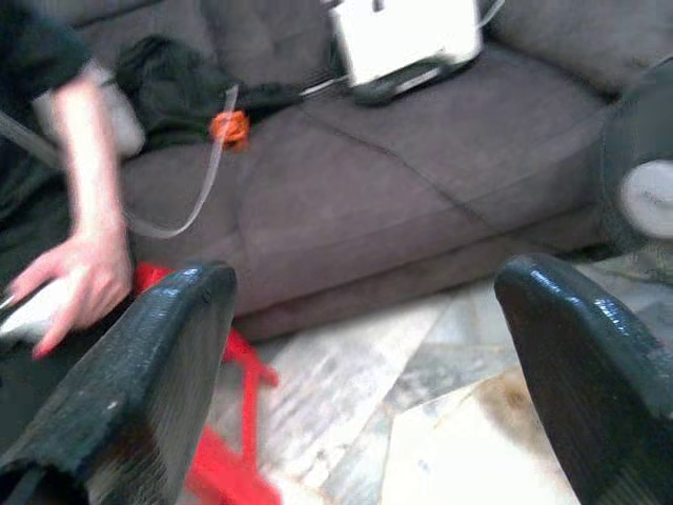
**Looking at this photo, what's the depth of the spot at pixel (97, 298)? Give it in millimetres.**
roughly 476 mm

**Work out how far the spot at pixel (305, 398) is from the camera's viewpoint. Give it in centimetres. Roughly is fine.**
roughly 93 cm

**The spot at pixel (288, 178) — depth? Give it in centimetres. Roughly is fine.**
roughly 77 cm

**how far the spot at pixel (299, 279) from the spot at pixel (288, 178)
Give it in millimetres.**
roughly 187 mm

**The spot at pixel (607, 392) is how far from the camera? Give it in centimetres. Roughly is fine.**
roughly 6 cm

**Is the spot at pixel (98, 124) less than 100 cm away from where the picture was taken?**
yes

